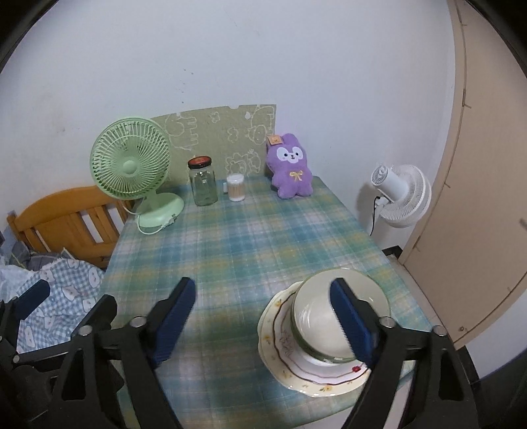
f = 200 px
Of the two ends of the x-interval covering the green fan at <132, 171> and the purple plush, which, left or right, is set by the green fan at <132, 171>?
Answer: Left.
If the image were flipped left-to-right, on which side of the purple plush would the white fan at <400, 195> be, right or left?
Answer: Left.
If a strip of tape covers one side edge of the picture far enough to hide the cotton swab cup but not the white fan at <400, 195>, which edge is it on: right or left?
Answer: Left.
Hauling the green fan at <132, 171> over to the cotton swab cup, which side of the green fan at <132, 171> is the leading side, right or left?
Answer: Right.
